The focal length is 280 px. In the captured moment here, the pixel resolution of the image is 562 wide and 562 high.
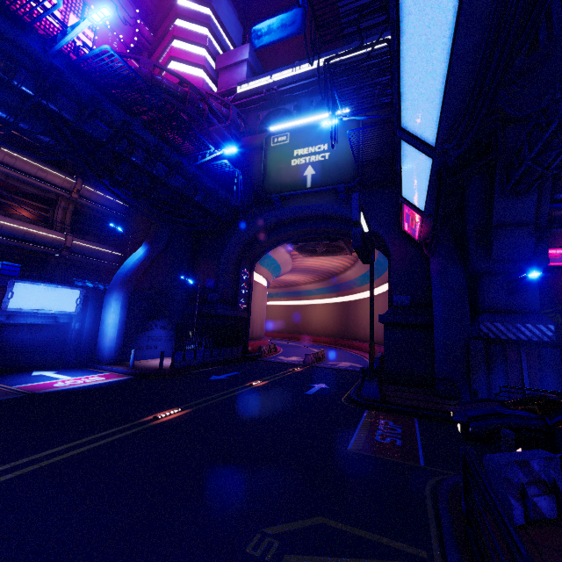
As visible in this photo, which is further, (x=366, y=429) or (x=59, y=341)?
(x=59, y=341)

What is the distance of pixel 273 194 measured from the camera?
21438 millimetres

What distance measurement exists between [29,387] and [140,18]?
34.9 m

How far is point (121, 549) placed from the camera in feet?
12.7

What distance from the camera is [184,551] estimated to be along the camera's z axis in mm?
3898

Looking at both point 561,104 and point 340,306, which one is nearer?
point 561,104

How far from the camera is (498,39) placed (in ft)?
11.8

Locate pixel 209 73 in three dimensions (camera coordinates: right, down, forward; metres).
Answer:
(-7.58, -21.99, 29.75)

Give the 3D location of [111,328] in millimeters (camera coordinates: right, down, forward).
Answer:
(-10610, 2988, 17547)

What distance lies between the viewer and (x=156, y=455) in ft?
21.6

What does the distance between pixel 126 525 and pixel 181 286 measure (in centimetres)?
2010

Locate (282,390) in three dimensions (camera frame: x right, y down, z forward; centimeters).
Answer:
(6, 538, 1384)

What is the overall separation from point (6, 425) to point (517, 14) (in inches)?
522

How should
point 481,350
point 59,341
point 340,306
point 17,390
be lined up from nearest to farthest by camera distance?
point 17,390
point 481,350
point 59,341
point 340,306

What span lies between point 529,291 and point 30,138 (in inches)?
935

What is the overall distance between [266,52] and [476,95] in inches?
1688

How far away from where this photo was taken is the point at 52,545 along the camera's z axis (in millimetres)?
3879

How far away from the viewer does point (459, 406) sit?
8.87 metres

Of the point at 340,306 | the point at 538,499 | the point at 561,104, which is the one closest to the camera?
the point at 538,499

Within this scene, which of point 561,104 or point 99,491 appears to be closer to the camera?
point 99,491

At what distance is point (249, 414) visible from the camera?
32.3 feet

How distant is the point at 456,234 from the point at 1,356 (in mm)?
26118

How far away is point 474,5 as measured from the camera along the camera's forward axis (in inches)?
182
